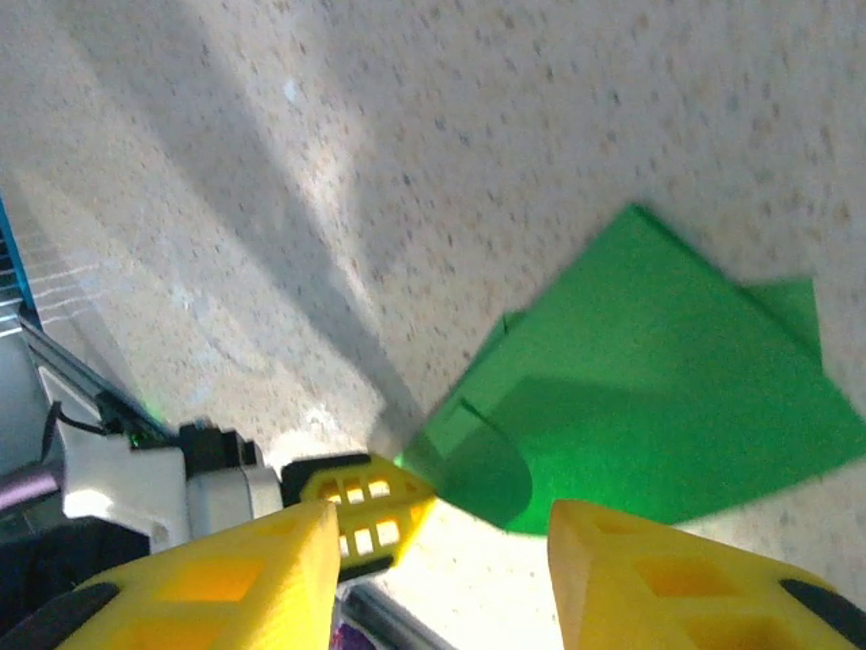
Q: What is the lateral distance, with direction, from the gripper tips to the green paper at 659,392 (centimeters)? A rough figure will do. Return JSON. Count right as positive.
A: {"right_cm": 7}
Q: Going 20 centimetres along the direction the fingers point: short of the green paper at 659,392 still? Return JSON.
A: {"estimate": false}
